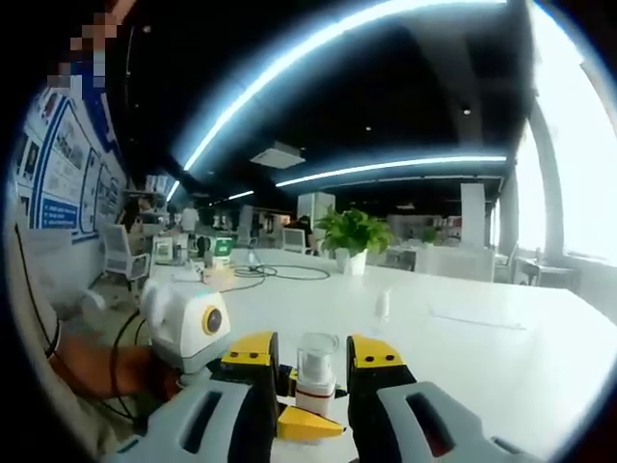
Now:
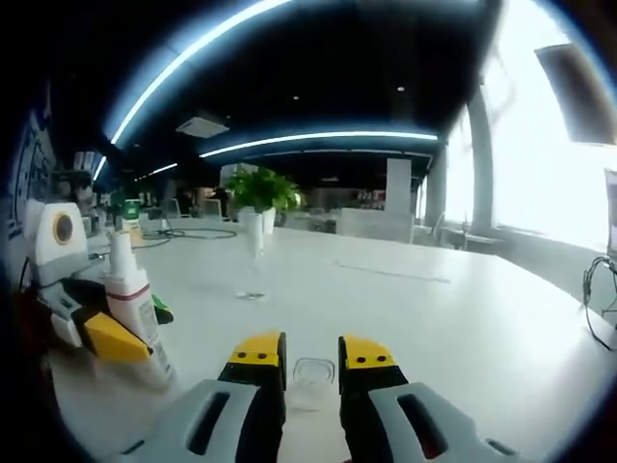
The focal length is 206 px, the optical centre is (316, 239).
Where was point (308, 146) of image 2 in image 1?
[383, 175]
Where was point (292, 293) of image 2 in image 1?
[404, 349]
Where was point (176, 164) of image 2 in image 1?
[253, 192]
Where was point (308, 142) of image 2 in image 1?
[383, 171]
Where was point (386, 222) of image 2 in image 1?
[466, 260]
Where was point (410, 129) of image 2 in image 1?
[478, 152]
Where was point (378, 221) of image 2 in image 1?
[460, 259]
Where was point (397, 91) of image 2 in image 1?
[463, 114]
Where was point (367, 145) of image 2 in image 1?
[440, 171]
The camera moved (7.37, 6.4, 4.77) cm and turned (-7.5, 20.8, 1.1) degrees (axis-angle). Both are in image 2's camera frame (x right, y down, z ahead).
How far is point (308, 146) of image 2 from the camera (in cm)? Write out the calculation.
Match in image 1: (383, 175)
Lens distortion: too large to triangulate
Depth ~ 439.7 cm
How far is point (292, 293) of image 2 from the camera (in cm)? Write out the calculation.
Match in image 1: (404, 349)
Lens distortion: too large to triangulate
Depth ~ 31.3 cm
